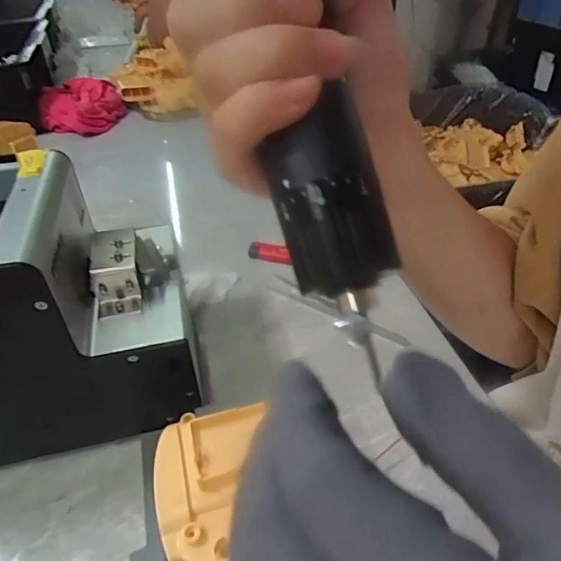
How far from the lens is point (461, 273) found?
22.7 cm

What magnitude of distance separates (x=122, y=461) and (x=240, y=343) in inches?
4.62

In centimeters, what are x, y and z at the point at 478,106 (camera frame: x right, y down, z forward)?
(43.9, -38.5, 100.6)

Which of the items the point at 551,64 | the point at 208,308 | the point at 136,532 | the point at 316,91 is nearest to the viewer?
the point at 316,91

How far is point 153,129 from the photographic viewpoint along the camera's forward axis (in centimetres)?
71.7

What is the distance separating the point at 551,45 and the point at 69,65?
1522 millimetres

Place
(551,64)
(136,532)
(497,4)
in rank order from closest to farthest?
(136,532) → (551,64) → (497,4)

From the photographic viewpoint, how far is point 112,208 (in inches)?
20.86

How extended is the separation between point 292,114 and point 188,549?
17.8 centimetres

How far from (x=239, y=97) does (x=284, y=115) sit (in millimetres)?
15

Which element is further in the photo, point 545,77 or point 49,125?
point 545,77

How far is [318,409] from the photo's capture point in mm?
114

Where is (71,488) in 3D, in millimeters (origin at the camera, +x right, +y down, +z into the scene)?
(-124, 124, 270)

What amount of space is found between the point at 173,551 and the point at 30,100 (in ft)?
2.379

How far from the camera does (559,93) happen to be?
1.506 metres

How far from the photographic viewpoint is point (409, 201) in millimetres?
198

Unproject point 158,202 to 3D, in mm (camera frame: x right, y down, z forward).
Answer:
(-151, -97, 563)

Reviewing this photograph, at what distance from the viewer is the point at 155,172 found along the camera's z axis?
24.87 inches

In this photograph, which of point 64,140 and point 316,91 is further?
point 64,140

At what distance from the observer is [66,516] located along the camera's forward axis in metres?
0.258

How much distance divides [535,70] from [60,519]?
1892 millimetres

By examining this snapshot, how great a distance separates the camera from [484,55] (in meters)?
2.331
